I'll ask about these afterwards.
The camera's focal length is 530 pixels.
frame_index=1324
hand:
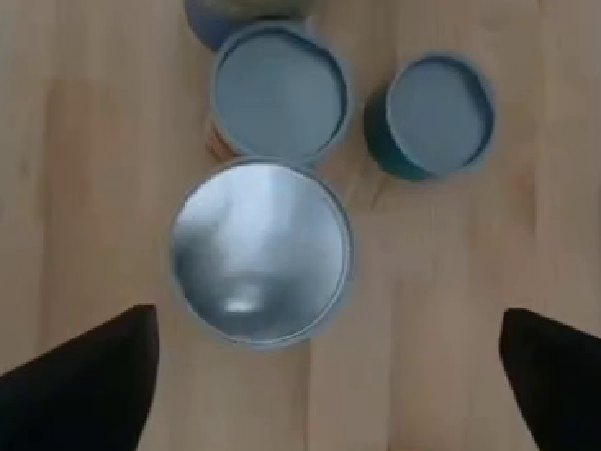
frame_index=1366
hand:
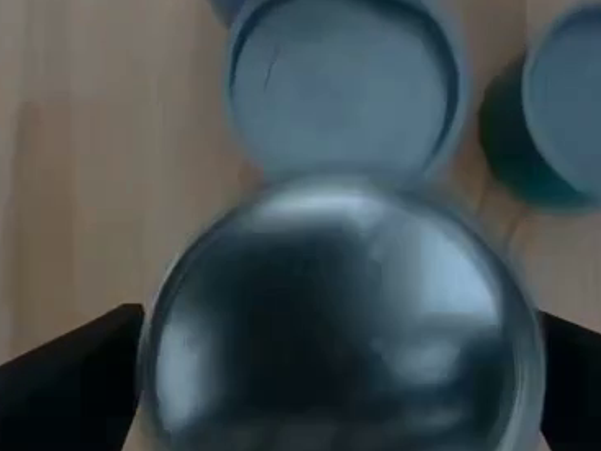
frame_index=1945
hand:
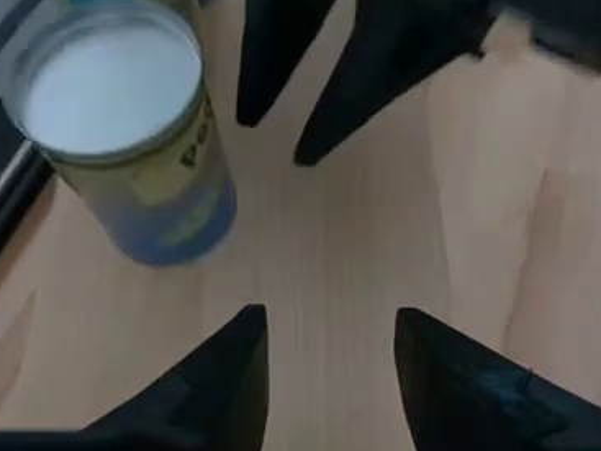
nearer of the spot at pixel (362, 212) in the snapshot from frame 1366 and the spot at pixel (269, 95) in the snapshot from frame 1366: The spot at pixel (362, 212) in the snapshot from frame 1366.
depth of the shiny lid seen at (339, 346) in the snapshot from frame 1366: 0.084 m.
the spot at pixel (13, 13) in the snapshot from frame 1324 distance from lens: 0.266 m.
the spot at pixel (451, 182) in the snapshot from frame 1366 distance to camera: 0.195 m.
